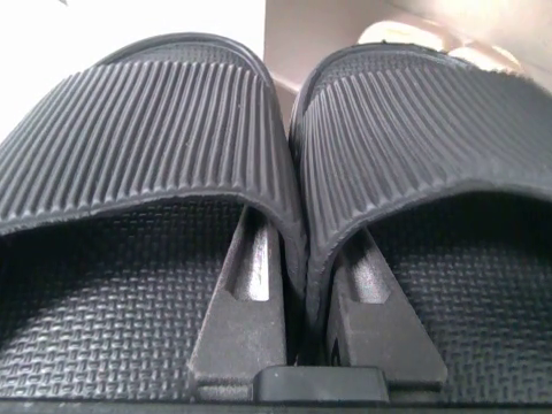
- depth of pixel (162,52): 0.135 m
- pixel (144,53) distance from lens: 0.133 m
- pixel (321,44) distance from viewpoint: 0.474 m
